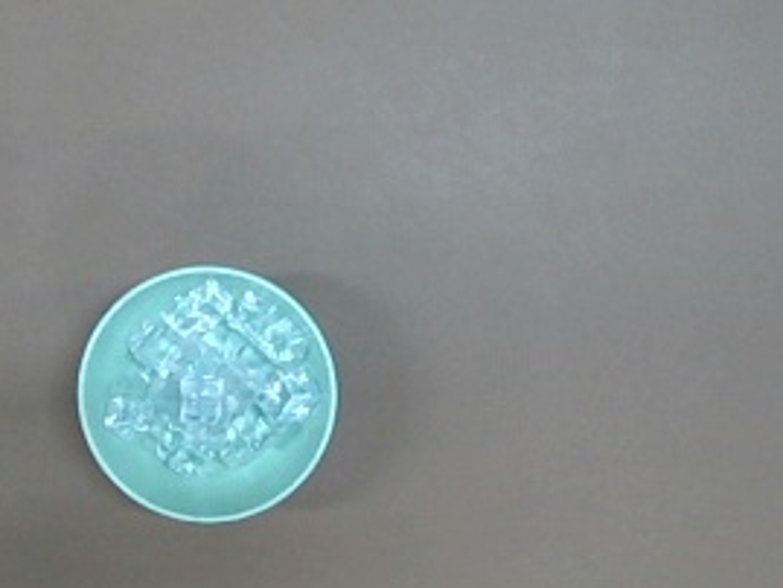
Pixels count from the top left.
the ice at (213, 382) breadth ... 10 cm
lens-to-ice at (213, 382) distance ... 61 cm
